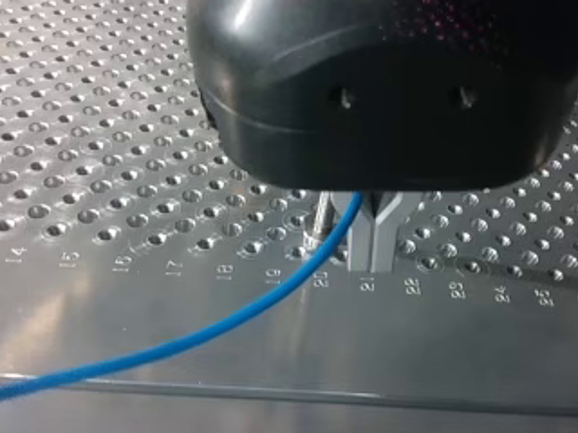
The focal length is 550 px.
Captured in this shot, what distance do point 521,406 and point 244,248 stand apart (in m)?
0.126

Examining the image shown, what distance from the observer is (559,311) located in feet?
0.756

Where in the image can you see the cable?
(214, 329)

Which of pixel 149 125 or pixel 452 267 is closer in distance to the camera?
pixel 452 267

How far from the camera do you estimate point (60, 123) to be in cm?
28.9

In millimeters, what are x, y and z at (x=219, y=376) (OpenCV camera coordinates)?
(-24, 56, 192)

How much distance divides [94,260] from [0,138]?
96mm

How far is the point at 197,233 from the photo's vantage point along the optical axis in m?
0.241

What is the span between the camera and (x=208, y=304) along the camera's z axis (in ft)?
0.703

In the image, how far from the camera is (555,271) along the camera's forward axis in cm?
24.8

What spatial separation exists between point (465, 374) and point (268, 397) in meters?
0.075

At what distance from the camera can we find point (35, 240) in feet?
0.752

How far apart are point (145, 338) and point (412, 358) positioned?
0.099m

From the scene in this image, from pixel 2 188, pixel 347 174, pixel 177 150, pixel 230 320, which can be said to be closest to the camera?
pixel 347 174

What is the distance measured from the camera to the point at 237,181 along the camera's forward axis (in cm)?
27.1

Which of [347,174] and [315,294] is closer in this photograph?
[347,174]

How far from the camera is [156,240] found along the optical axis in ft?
0.778

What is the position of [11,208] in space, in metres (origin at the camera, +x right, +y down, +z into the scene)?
(-0.116, -0.003, 0.241)
